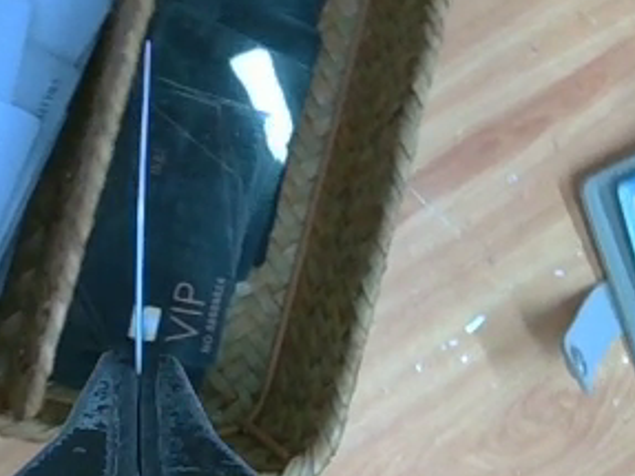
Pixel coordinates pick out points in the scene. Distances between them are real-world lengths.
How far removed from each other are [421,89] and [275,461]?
4.48 inches

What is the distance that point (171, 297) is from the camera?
0.306 metres

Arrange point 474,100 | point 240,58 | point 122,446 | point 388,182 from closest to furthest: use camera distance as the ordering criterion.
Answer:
1. point 122,446
2. point 388,182
3. point 240,58
4. point 474,100

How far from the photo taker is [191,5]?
304 millimetres

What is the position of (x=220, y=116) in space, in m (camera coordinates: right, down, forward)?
(-0.032, -0.039, 0.307)

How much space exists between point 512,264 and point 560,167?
40mm

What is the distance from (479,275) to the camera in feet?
1.187

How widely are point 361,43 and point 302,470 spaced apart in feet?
0.476

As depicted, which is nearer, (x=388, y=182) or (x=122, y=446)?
(x=122, y=446)

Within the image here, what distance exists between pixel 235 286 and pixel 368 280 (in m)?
0.055

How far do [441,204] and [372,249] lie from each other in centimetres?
8.1

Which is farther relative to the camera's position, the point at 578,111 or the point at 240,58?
the point at 578,111

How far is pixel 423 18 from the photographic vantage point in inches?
11.21

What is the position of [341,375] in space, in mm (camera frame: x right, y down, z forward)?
(6, 39, 276)

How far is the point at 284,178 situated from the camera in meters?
0.324

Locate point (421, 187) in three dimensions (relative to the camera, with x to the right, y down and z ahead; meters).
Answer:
(0.035, -0.018, 0.351)

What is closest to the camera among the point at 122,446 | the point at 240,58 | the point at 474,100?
the point at 122,446

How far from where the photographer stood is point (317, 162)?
33.2 cm

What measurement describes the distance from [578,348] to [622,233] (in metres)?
0.046

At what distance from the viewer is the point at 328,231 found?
31.9 cm

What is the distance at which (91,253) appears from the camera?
295 millimetres

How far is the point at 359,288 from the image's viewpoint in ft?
0.916
